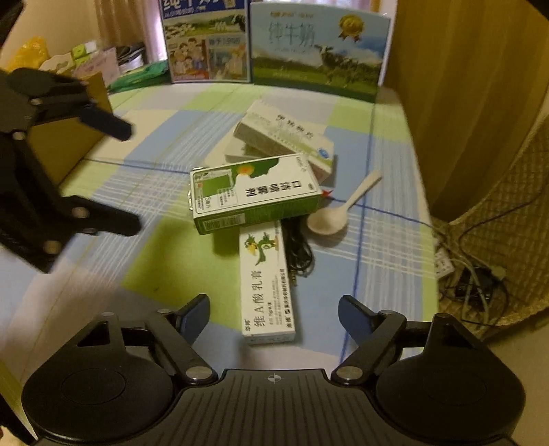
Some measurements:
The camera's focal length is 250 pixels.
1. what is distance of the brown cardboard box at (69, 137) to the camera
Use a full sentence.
The z-distance from the camera to the brown cardboard box at (69, 137) is 322 mm.
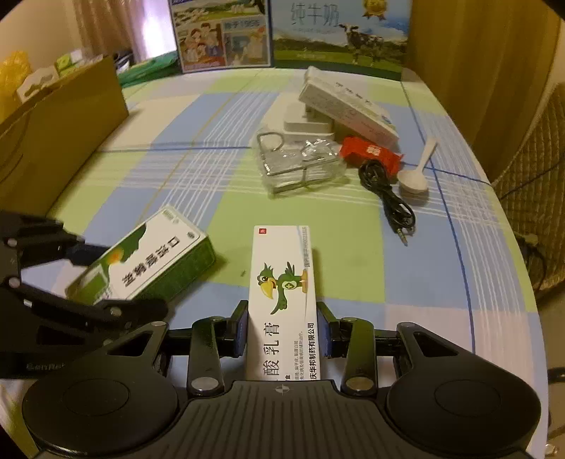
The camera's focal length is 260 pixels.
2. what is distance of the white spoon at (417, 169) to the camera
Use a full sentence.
The z-distance from the camera to the white spoon at (417, 169) is 262 mm.
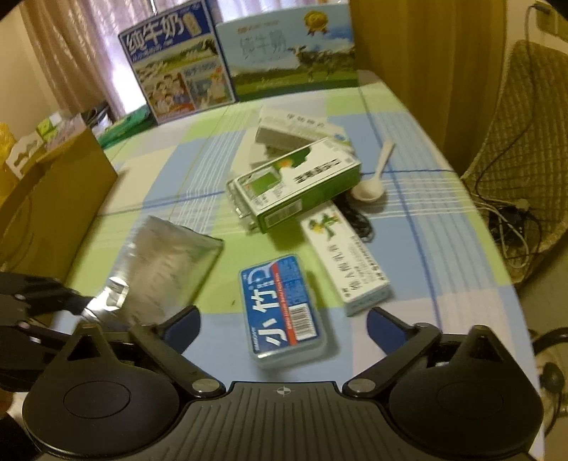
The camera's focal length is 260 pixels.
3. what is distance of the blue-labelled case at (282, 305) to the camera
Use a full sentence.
The z-distance from the camera to the blue-labelled case at (282, 305) is 192 mm.
